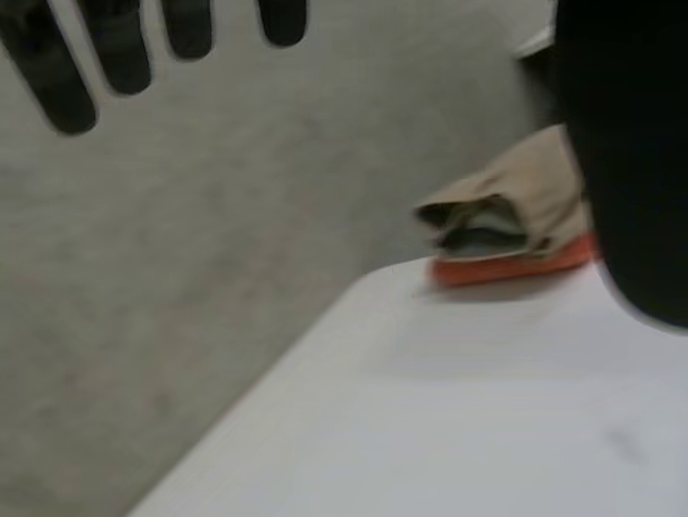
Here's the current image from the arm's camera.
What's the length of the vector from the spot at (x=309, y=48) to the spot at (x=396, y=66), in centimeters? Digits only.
26.2

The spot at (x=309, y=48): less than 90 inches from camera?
Yes

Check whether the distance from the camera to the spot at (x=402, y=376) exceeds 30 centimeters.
Yes

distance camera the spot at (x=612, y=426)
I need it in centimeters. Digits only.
42.3

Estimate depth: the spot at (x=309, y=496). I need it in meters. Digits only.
0.513

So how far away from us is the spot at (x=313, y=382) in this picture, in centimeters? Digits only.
72.7

